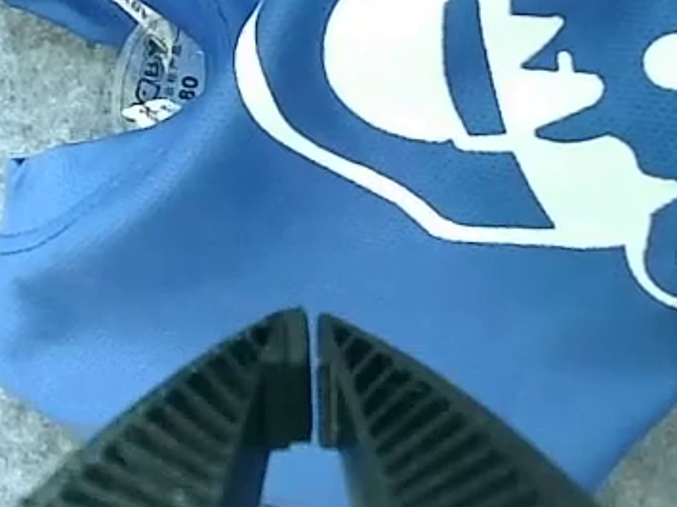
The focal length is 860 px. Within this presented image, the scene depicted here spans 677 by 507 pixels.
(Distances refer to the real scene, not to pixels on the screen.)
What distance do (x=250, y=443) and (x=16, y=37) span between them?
0.168 metres

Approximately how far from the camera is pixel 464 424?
0.104 meters

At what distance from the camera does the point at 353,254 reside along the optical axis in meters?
0.183

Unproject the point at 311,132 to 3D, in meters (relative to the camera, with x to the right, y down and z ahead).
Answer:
(-0.005, -0.024, 0.166)

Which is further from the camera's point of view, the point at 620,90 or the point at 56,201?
the point at 56,201

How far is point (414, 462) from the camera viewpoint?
0.099 meters

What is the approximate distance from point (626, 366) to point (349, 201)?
6.5 cm

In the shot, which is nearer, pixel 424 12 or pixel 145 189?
pixel 424 12

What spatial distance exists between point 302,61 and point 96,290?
0.253 feet

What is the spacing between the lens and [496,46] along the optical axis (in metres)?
0.154

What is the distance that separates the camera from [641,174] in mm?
154

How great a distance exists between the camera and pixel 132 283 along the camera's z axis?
7.65 inches

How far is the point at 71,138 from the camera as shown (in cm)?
23.7

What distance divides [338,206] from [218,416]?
79mm

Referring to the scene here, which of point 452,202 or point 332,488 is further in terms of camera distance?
point 332,488

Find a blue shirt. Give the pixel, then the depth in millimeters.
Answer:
(380, 284), 185 millimeters

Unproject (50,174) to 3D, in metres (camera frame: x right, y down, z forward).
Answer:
(-0.066, -0.018, 0.199)

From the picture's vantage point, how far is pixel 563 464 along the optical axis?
0.610 feet
